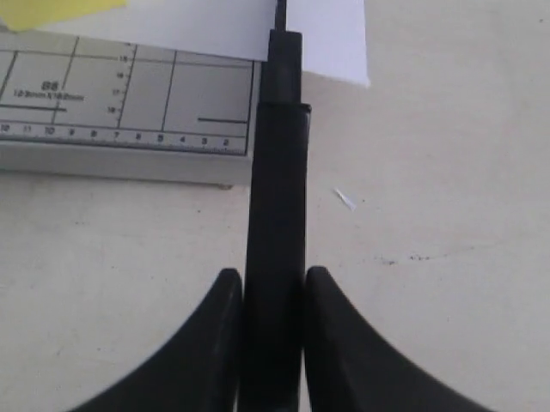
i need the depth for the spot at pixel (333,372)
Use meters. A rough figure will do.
About 0.07 meters.
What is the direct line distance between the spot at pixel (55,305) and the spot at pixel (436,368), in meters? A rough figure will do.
About 0.18 meters.
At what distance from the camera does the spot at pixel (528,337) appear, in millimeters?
About 205 millimeters.
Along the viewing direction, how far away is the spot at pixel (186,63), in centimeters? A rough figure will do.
About 22 centimeters.
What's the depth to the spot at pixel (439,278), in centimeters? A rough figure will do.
About 21 centimeters.
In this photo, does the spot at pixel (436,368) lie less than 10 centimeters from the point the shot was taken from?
No.
